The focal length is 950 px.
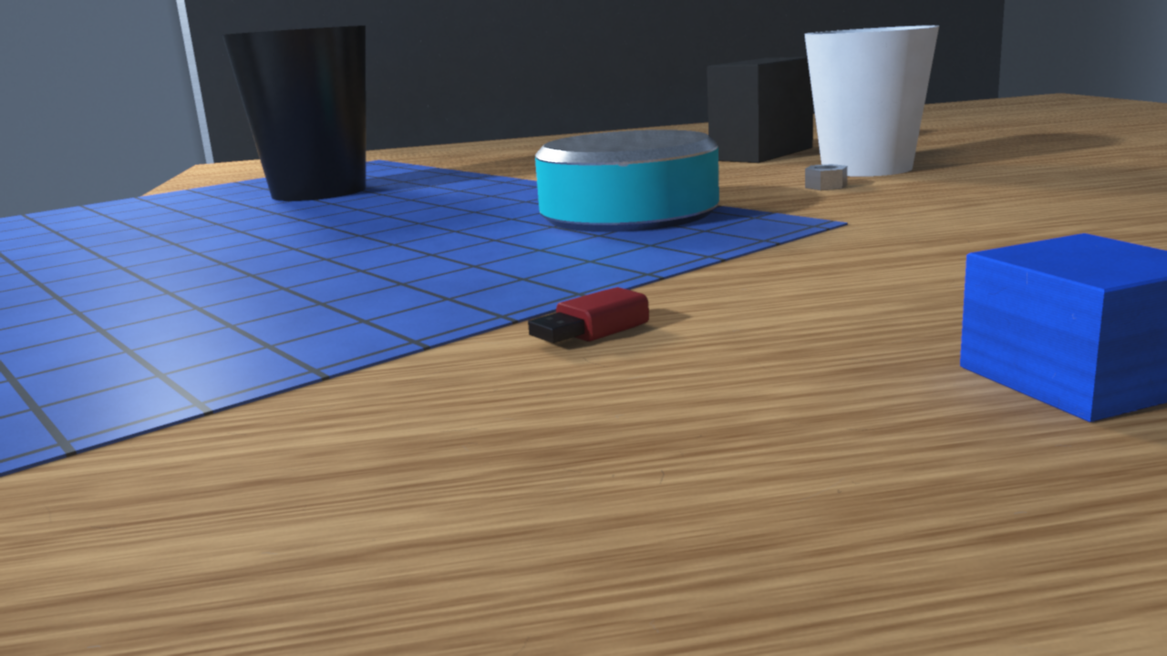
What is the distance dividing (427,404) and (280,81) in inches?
13.67

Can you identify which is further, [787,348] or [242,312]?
[242,312]

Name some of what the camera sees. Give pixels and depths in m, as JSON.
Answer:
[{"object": "nut", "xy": [826, 177], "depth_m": 0.482}, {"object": "box", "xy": [760, 108], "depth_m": 0.576}]

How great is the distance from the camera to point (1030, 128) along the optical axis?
0.658 metres

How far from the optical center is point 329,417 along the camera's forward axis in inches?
9.31

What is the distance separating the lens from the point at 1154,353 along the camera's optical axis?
0.677ft

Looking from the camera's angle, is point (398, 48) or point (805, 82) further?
point (398, 48)

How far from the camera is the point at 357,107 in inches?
21.82

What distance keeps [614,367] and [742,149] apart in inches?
14.32

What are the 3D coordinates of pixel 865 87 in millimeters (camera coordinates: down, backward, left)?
(-126, -496, -147)

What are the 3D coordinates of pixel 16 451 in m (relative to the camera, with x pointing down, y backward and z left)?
(0.029, -0.226, 0.135)

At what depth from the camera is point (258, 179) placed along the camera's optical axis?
2.138ft

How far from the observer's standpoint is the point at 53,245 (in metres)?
0.472

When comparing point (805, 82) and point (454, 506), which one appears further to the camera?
point (805, 82)

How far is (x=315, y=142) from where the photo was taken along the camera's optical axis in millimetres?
541

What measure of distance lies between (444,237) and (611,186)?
81 millimetres

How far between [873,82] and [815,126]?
258mm

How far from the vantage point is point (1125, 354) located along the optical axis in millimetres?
203
